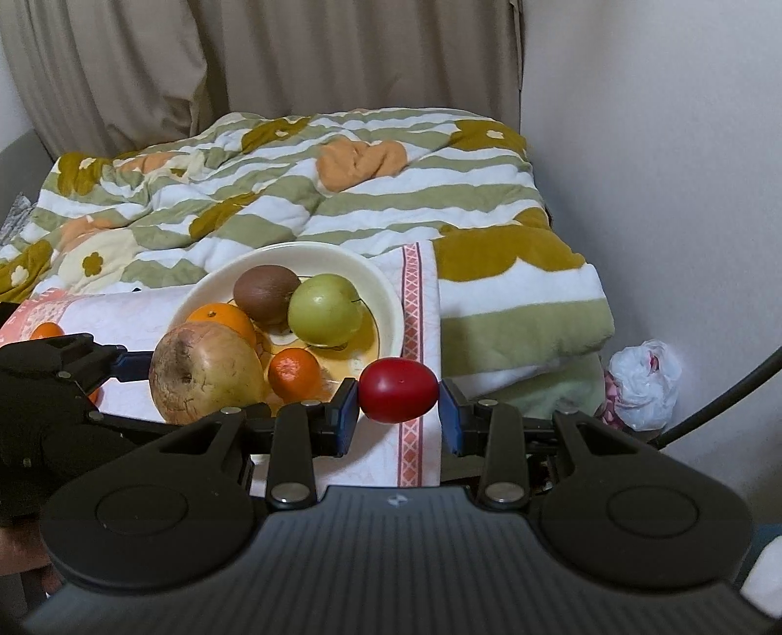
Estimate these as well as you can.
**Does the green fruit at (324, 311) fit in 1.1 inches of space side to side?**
no

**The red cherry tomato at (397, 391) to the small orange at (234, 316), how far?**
6.6 inches

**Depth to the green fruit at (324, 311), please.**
9.6 inches

